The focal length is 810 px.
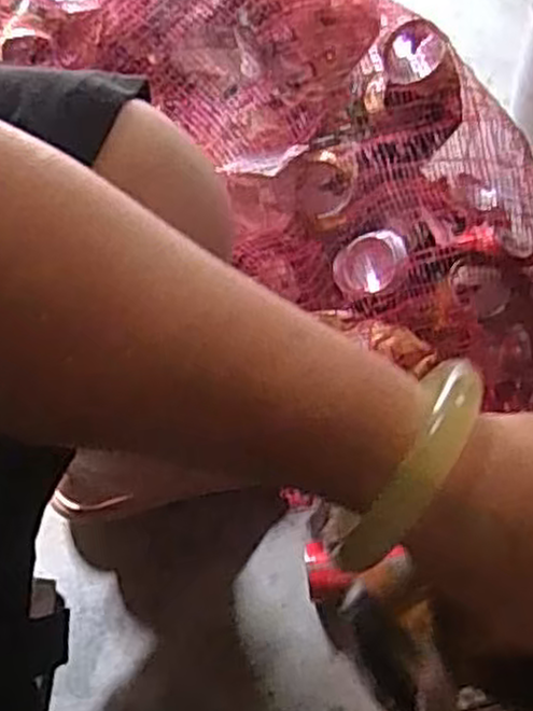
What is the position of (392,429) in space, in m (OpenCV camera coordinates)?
(0.035, 0.021, 0.229)

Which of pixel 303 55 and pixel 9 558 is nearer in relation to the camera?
pixel 9 558

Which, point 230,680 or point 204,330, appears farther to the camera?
point 230,680

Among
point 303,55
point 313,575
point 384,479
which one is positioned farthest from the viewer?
point 303,55

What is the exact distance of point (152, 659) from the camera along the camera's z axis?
730mm

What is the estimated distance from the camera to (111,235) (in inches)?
9.72

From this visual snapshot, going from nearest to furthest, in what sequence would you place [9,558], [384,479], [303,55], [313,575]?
[384,479] < [9,558] < [313,575] < [303,55]

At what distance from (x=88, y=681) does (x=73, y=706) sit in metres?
0.025

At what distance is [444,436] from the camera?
230 millimetres

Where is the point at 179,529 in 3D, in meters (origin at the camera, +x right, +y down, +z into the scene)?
(-0.084, 0.166, 0.760)

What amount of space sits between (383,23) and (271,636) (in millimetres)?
574

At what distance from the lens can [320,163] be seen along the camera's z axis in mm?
766

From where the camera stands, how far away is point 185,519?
76.3 centimetres

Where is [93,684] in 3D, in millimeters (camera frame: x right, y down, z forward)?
(-159, 302, 719)

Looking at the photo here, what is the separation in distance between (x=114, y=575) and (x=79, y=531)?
54 millimetres

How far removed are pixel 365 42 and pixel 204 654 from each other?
1.911 feet

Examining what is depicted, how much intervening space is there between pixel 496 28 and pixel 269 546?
2.086 feet

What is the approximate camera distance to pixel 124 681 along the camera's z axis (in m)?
0.723

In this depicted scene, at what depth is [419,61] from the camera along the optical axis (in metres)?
0.750

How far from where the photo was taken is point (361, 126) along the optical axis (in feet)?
2.515

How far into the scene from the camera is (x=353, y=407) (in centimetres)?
23.0

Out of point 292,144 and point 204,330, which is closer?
point 204,330

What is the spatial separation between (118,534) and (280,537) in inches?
6.03
